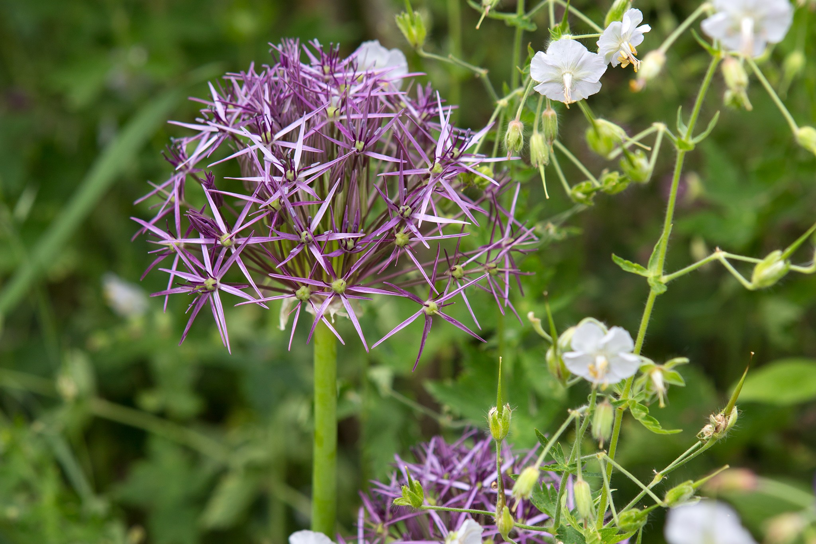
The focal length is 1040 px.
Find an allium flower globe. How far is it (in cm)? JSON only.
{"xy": [330, 197], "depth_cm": 38.8}
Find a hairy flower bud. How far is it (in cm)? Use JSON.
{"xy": [735, 83], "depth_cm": 33.2}
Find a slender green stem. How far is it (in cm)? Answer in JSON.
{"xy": [662, 258], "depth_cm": 37.2}
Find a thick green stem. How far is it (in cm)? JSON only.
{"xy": [325, 432], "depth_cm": 44.9}
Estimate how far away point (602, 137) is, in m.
0.37
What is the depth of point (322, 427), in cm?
44.9
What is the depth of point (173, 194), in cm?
42.8
